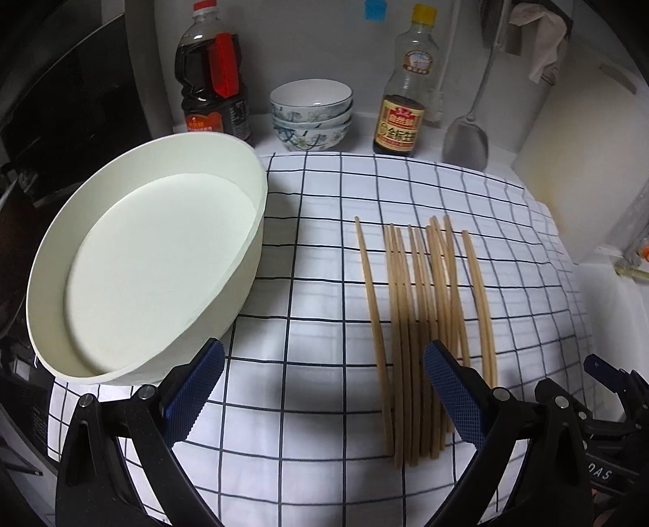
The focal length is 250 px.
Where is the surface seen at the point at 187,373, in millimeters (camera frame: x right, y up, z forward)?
(-51, -38, 77)

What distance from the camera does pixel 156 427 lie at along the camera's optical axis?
49mm

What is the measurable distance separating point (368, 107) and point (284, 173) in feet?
0.712

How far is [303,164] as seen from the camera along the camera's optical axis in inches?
12.06

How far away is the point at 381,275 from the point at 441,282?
0.216 feet

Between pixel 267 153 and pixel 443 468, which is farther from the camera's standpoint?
pixel 267 153

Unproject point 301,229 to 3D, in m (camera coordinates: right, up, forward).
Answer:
(-0.025, 0.044, 0.263)

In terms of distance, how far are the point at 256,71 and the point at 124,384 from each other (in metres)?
0.444

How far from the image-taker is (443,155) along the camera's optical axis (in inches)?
13.77

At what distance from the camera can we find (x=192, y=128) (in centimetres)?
27.6

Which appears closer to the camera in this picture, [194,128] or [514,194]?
[194,128]

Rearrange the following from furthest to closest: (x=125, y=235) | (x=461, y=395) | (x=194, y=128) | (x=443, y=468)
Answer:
(x=194, y=128), (x=125, y=235), (x=443, y=468), (x=461, y=395)

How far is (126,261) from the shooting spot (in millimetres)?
200

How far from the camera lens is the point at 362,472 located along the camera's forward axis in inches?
5.54

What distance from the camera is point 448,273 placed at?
9.59 inches

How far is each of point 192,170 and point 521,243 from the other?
470 millimetres

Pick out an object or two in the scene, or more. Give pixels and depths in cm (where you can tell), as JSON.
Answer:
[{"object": "hanging metal spatula", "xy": [467, 138], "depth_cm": 30.8}, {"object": "dark grid", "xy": [316, 251], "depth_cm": 24.8}, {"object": "yellow-capped bottle", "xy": [406, 93], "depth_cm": 26.8}, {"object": "round white container", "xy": [252, 227]}, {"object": "red cap", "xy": [205, 5]}]

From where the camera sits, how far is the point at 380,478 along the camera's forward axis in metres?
0.138
